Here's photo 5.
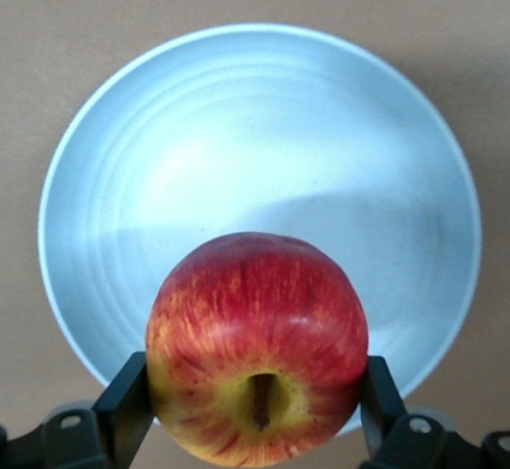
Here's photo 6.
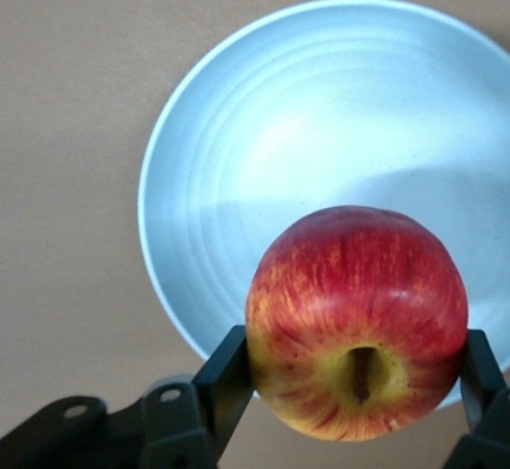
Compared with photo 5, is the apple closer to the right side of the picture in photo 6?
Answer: yes
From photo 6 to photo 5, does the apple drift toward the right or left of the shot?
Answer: left
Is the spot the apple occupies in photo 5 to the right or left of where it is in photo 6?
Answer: left
